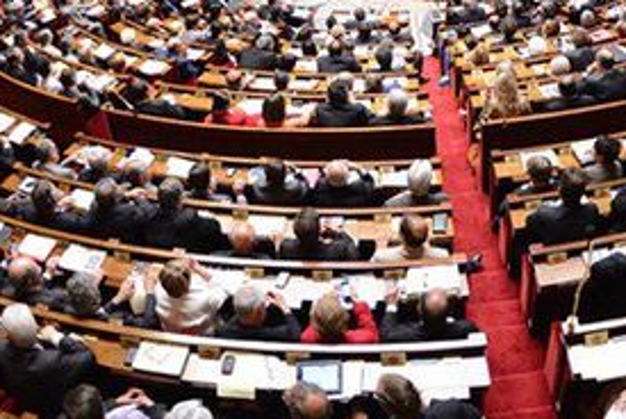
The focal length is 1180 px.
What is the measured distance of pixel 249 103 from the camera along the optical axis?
1300cm

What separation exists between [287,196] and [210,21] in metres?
7.45

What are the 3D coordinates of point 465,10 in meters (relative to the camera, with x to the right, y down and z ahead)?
(2.20, -2.87, 16.80)

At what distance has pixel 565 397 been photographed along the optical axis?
25.5ft

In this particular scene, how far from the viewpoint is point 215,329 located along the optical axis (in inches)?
322

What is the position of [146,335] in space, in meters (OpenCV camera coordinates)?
(-1.08, 0.82, 7.89)

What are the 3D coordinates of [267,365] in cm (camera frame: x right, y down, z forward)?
(-28, 97, 752)

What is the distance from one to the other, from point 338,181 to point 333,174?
0.28 ft

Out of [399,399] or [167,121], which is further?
[167,121]

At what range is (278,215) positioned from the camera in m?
9.78

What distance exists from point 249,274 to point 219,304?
56cm

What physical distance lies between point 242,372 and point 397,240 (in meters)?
2.23

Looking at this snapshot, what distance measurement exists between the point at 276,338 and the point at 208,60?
25.5ft

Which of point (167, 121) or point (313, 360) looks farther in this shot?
point (167, 121)

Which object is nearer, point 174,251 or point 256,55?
point 174,251

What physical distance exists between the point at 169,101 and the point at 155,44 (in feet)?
11.1

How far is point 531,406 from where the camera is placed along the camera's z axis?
816cm

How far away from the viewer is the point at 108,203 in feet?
31.4

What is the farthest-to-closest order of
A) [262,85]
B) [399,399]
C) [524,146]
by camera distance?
[262,85], [524,146], [399,399]

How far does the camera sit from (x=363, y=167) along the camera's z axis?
10.7 metres

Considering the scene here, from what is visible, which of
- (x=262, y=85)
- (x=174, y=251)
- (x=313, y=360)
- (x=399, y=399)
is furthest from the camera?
(x=262, y=85)

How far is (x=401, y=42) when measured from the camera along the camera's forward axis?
15.6 m

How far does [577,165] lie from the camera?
10.4m
